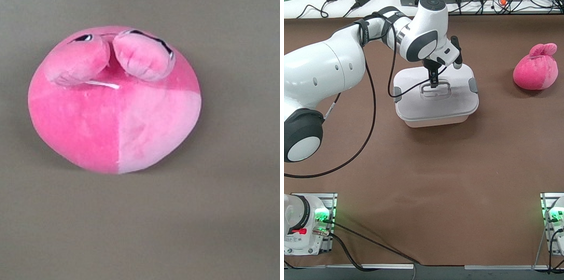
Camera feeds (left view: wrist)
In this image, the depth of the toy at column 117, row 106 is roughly 39.1 cm.
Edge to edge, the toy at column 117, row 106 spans 16.2 cm.
